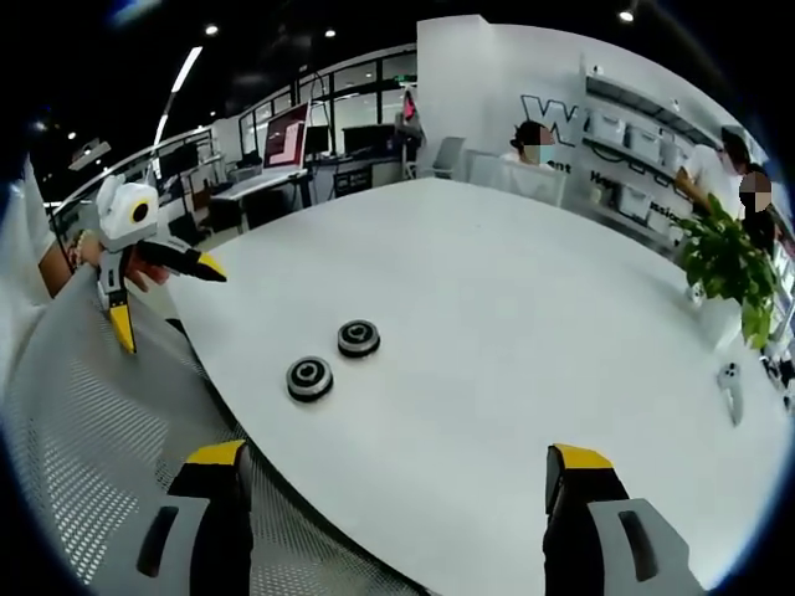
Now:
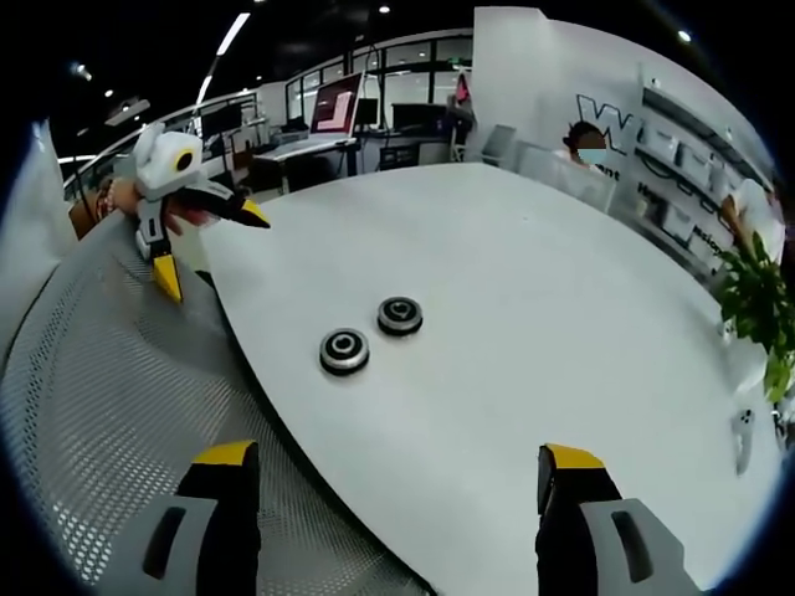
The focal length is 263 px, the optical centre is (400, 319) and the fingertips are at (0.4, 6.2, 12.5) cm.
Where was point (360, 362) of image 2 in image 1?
[325, 386]
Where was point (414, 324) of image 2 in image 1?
[372, 344]
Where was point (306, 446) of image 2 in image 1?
[284, 470]
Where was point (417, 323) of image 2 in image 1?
[375, 342]
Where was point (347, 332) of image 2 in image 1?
[309, 360]
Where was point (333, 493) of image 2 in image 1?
[317, 513]
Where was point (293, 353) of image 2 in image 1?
[263, 385]
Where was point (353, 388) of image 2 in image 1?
[321, 412]
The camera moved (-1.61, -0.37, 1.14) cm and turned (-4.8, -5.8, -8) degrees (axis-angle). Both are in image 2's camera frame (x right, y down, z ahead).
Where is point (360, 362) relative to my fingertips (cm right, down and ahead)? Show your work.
In image 1: (325, 386)
Lens distortion: too large to triangulate
Depth by eye ≈ 21.4 cm
Right of the camera = (x − centre x) × depth ÷ focal length = (360 − 400) × 21.4 ÷ 263 = -3.3 cm
Down from the camera = (y − centre y) × depth ÷ focal length = (362 − 319) × 21.4 ÷ 263 = 3.5 cm
Offset = (right, down, depth) − fingertips = (-3.3, 3.5, 21.4) − (0.4, 6.2, 12.5) = (-3.7, -2.7, 8.9) cm
Is that point where the fingertips would close? no
